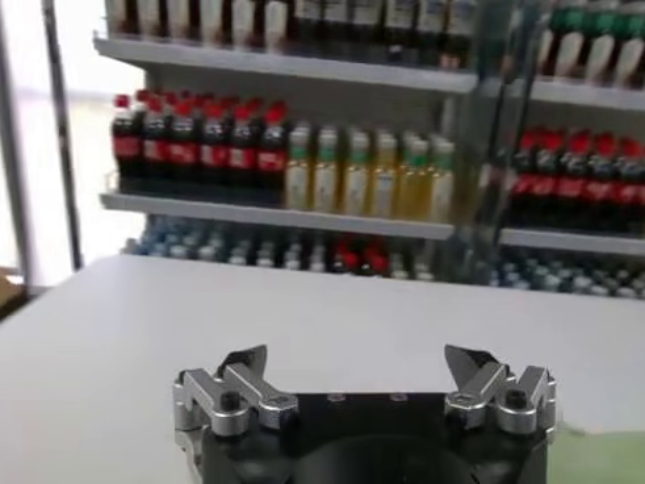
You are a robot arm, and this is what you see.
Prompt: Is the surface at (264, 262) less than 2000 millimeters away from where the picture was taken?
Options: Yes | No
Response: Yes

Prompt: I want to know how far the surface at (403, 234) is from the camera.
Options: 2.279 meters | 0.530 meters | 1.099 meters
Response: 1.099 meters

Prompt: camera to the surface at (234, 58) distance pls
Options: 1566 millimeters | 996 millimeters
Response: 996 millimeters

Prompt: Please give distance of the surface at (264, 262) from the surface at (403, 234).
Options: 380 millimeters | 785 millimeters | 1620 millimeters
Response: 380 millimeters

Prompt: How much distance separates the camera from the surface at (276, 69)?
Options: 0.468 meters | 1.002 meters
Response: 1.002 meters

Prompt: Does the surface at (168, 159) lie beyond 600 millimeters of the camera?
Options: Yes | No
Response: Yes

